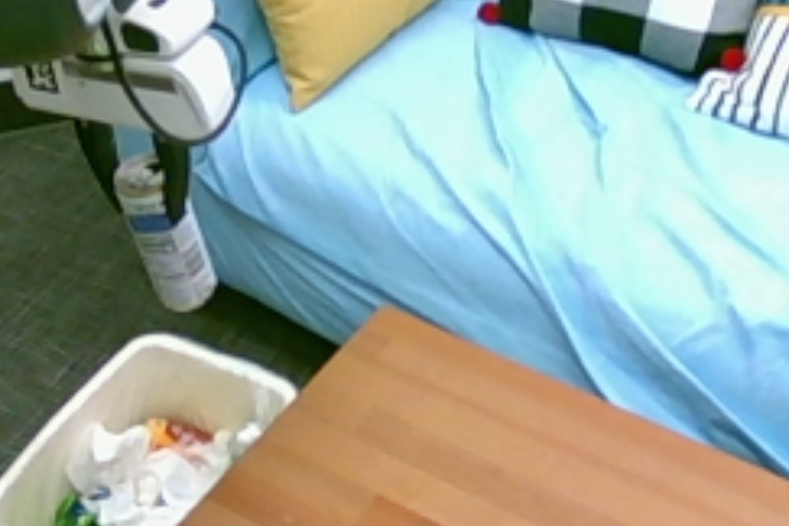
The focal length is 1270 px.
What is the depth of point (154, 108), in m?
1.00
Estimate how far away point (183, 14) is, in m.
0.95
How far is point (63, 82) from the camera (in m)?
1.03
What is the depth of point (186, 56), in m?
0.96
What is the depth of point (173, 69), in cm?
95.4
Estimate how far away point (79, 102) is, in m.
1.04
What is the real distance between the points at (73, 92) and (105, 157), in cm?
6.6
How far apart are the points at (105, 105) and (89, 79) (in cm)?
2.4
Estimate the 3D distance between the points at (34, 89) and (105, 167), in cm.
8.6
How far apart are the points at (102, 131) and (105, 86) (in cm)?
6.2
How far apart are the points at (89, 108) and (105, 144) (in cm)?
4.4
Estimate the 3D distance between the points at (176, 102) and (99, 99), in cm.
7.9
